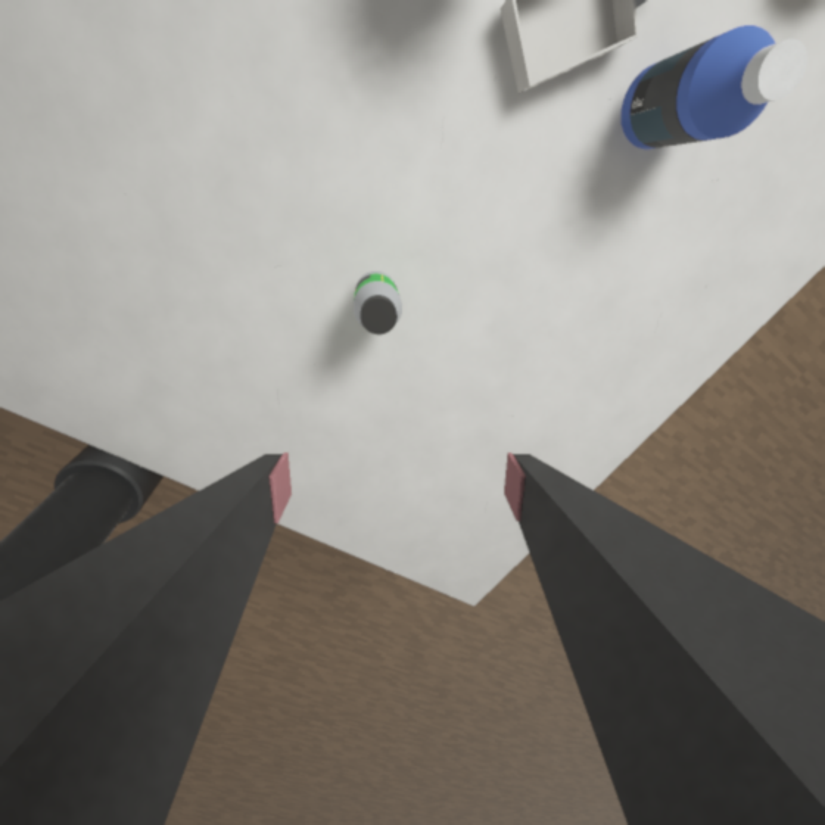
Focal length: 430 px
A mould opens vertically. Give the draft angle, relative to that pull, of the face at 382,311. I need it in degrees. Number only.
90

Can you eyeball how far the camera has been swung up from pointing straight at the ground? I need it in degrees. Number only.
28

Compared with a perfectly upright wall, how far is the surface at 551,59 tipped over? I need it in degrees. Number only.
90

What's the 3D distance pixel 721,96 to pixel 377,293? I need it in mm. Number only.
269

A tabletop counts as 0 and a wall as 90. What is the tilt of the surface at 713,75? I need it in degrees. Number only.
54

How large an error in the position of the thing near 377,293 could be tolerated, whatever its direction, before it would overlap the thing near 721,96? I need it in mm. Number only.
243

